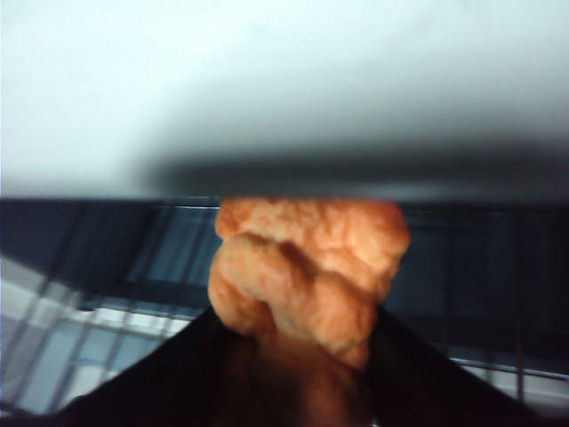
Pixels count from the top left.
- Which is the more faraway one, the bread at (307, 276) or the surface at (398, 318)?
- The surface at (398, 318) is further.
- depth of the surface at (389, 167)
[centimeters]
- Roughly 6.7 centimeters from the viewpoint.
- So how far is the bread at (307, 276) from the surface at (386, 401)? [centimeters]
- I get 3.5 centimeters.
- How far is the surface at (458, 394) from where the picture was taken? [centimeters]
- 7.2 centimeters from the camera.
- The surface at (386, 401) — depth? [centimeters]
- About 9.4 centimeters from the camera.
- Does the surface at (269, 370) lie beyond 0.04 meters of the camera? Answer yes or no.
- yes
